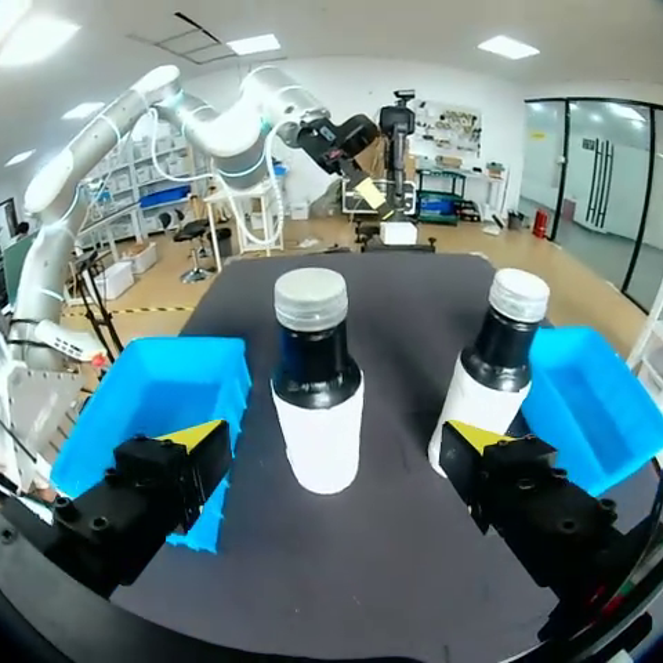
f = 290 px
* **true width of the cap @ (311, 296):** 4 cm.
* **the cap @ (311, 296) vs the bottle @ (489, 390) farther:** The bottle.
